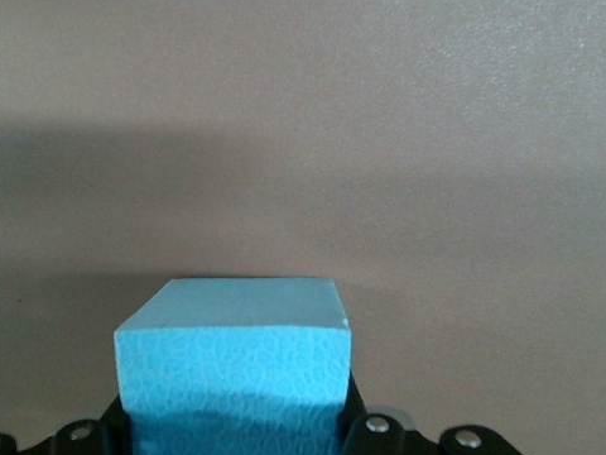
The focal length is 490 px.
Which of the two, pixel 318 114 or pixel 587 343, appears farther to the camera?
pixel 587 343

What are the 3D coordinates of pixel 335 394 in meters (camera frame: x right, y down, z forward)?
(0.008, 0.041, 0.123)

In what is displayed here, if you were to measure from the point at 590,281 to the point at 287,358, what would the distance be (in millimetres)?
126

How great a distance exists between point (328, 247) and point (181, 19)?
0.305 feet

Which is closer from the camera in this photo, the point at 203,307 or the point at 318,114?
the point at 203,307

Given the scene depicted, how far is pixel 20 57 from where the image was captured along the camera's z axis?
0.519ft

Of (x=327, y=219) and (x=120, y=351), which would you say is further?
(x=327, y=219)

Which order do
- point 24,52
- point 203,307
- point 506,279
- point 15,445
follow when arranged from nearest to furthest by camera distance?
point 15,445 → point 203,307 → point 24,52 → point 506,279

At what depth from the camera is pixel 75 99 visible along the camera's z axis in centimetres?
16.2

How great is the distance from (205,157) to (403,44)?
0.08 meters

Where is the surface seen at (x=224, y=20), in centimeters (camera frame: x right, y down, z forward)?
(-2.6, -6.9, 15.7)

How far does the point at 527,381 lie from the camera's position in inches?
7.58

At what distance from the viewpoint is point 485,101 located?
0.17 metres

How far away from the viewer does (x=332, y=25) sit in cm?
15.9

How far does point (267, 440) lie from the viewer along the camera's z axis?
125 mm

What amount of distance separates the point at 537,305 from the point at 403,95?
92mm

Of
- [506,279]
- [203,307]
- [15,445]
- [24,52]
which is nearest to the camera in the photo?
[15,445]

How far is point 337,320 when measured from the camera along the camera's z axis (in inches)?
5.01

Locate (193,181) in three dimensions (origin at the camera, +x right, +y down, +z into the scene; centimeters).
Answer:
(-3.8, -1.6, 17.0)

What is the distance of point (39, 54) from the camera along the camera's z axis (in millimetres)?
158

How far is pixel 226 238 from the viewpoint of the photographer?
175 millimetres

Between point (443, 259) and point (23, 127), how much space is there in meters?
0.16

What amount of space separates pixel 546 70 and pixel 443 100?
35 millimetres
